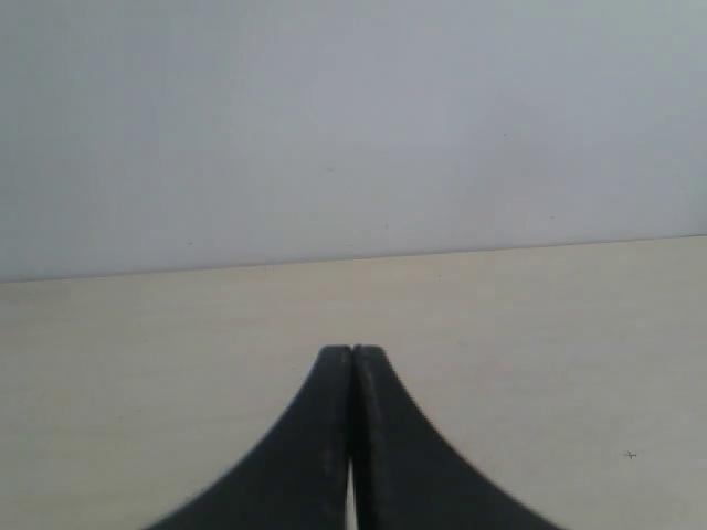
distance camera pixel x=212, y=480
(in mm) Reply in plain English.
About 379 mm.
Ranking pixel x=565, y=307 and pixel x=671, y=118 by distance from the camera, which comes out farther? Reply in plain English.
Farther: pixel x=671, y=118
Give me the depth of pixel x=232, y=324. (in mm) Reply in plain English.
Around 568 mm.
